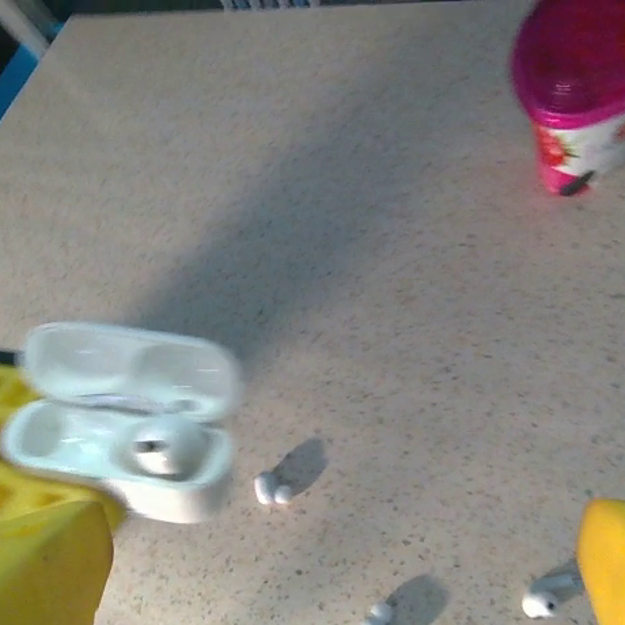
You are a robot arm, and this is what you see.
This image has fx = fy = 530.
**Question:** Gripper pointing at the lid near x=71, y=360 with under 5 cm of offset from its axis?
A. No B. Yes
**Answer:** A. No

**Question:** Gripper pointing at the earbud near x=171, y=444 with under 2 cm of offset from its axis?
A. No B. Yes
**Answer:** A. No

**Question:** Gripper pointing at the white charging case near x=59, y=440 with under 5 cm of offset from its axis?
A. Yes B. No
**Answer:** B. No

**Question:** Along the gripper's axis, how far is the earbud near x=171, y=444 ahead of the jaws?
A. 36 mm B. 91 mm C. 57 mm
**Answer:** A. 36 mm

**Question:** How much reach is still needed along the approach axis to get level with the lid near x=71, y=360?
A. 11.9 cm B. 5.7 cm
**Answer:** B. 5.7 cm

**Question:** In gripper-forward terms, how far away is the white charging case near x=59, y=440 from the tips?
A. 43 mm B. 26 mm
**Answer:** A. 43 mm

